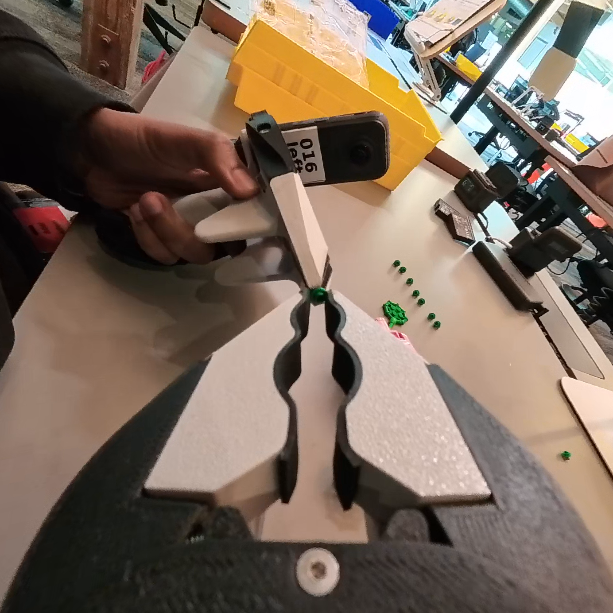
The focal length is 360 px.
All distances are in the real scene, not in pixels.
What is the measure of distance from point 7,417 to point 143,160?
153mm

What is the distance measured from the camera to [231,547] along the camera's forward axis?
0.051 metres

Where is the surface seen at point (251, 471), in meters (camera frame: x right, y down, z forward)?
(-0.010, 0.031, 0.066)

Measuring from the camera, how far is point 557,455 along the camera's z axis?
34.1cm

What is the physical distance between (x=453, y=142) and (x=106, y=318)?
39.53 inches

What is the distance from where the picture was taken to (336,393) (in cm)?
26.2

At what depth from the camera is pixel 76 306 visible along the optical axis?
0.700 feet

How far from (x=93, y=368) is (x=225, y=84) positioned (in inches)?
18.87

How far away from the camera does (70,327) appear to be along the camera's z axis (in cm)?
20.3

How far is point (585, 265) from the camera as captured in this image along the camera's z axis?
197.1 centimetres

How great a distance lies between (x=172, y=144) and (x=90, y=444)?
16.6 centimetres

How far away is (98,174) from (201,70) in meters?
0.372

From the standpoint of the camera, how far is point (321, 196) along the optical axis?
0.454m

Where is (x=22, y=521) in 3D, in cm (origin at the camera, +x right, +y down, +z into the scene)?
(-11.4, 8.7, 14.3)

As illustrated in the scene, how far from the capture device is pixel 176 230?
21.3cm

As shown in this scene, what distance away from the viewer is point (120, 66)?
1.662 m

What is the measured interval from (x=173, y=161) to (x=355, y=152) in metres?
0.126

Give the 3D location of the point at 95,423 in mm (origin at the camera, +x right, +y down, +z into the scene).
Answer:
(-104, 58, 178)
